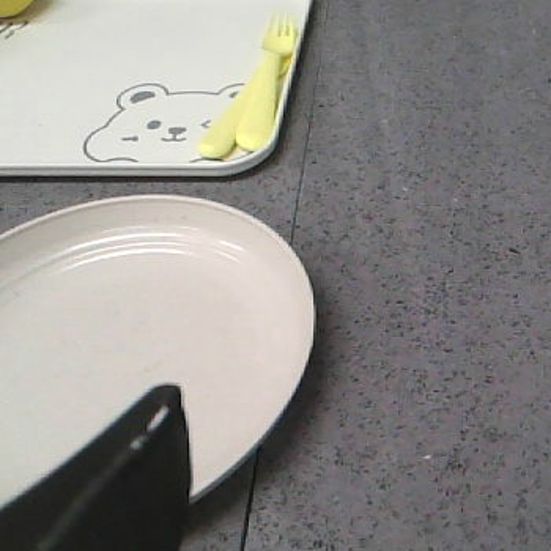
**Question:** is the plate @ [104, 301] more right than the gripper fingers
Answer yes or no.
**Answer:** no

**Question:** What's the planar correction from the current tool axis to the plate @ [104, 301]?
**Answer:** 0.149 metres to the left and 0.108 metres down

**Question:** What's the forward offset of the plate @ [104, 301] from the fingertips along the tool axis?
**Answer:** 0.262 metres

